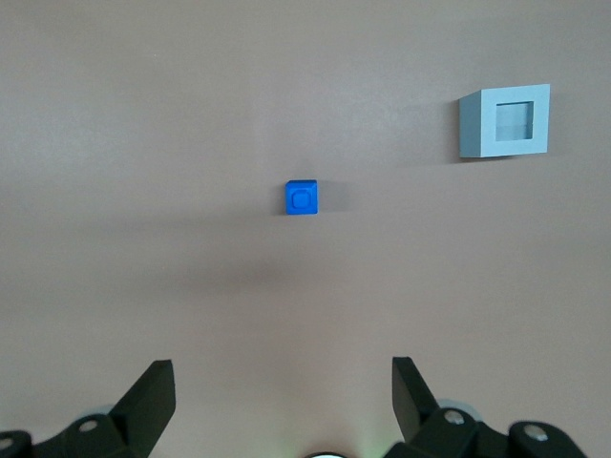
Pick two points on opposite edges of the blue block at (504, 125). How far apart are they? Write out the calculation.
Actual size ~ 8.9 cm
Edge pixels: (502, 88), (507, 155)
Size in pixels = sqrt((507 - 502)**2 + (155 - 88)**2) = 67 px
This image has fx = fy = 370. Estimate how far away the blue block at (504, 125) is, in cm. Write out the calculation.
Depth = focal length * actual size / size in pixels = 370 * 8.9 / 67 = 49.1 cm
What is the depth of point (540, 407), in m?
0.67
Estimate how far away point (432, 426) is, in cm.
9.5
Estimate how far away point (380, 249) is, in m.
0.62
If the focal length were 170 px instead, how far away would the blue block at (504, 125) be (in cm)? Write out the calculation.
Depth = focal length * actual size / size in pixels = 170 * 8.9 / 67 = 22.6 cm
